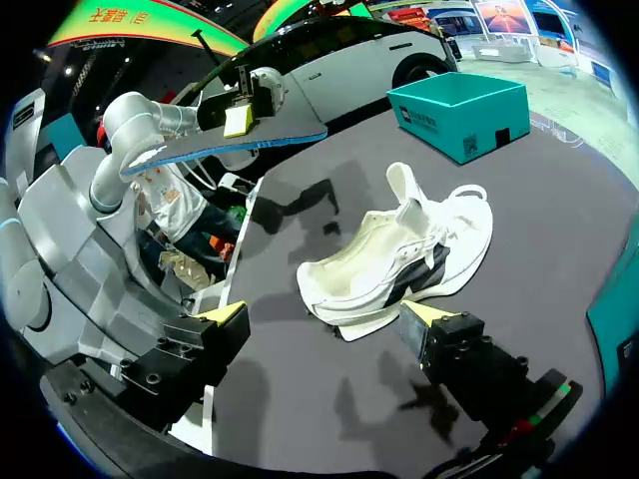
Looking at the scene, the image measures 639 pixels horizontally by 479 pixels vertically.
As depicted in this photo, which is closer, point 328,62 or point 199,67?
point 328,62

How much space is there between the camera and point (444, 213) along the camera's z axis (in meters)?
0.23

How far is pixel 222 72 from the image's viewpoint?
73.17 inches

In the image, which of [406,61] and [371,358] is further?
[406,61]

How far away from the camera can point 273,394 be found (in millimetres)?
241

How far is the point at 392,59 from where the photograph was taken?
1.86 metres

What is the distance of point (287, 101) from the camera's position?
85.55 inches

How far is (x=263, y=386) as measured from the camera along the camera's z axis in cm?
25.7

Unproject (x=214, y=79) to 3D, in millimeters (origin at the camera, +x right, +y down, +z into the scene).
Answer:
(-1381, -1887, 1891)

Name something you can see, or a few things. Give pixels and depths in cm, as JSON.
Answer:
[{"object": "shoe", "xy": [399, 259], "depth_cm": 19.4}, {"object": "insole", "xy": [240, 145], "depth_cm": 14.9}]

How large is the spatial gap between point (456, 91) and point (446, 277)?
0.74m

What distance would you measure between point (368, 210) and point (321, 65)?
7.829 feet

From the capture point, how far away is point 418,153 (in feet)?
1.62

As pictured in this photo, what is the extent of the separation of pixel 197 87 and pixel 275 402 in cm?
311.5

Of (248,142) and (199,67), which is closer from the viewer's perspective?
(248,142)

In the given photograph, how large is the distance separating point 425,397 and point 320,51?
2.89 m

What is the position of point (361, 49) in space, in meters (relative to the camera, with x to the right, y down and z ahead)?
(0.443, -2.123, 1.793)

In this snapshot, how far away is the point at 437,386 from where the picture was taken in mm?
163
